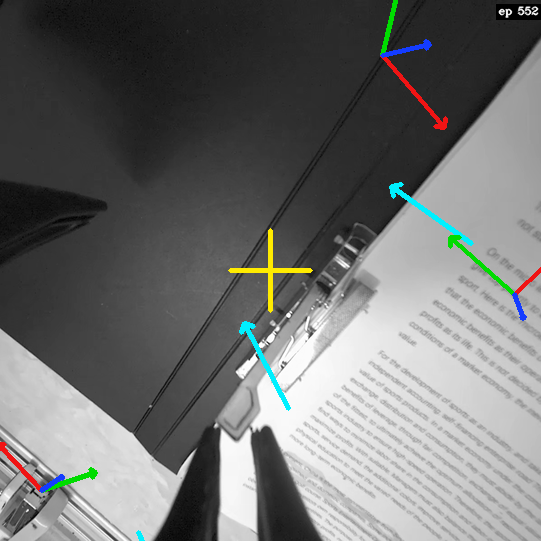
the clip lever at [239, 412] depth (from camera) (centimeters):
9.9
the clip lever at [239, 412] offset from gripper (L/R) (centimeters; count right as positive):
+0.2
